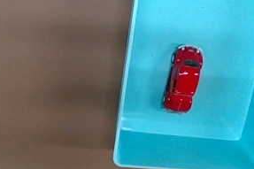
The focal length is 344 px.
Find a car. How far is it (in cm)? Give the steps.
Position in the image: (182, 78)
Edge pixels: (176, 111), (191, 45)
Size in the image = sqrt((191 - 176)^2 + (111 - 45)^2) = 68 px
Actual size ≈ 10.6 cm
Depth = focal length * actual size / size in the image = 344 * 10.6 / 68 = 53.6 cm
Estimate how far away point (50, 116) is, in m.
0.58
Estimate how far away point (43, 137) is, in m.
0.59
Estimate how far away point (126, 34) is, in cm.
54.2
